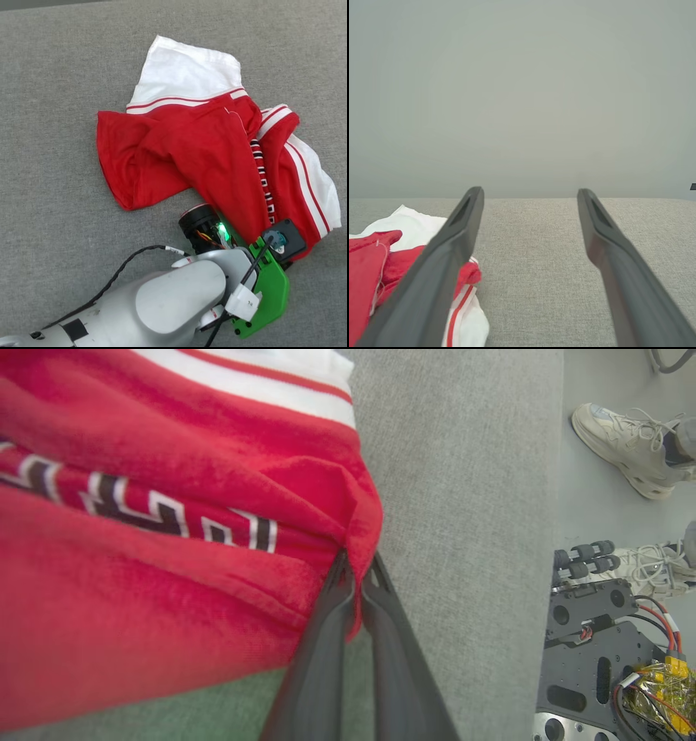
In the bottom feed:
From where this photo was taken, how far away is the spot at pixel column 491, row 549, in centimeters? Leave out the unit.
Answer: 13.5
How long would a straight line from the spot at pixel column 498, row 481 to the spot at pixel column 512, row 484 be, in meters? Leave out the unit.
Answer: 0.011
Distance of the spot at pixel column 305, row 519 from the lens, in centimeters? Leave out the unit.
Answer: 10.6
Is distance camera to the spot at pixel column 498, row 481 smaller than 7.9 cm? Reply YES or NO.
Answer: NO
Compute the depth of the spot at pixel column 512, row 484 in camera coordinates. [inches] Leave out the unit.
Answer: 6.0
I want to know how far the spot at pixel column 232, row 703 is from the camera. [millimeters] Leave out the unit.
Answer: 88
